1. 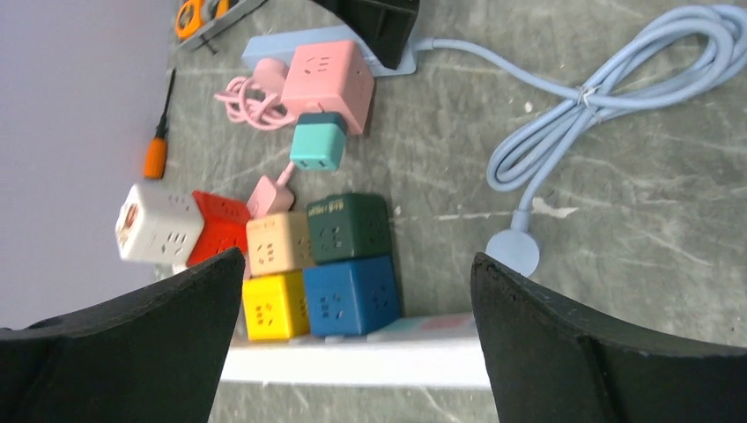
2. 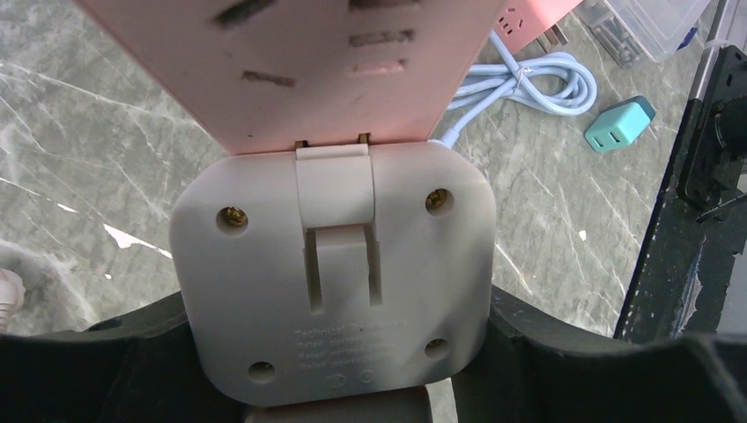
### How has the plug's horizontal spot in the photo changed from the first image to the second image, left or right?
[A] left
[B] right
B

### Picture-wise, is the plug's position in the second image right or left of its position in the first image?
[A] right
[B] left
A

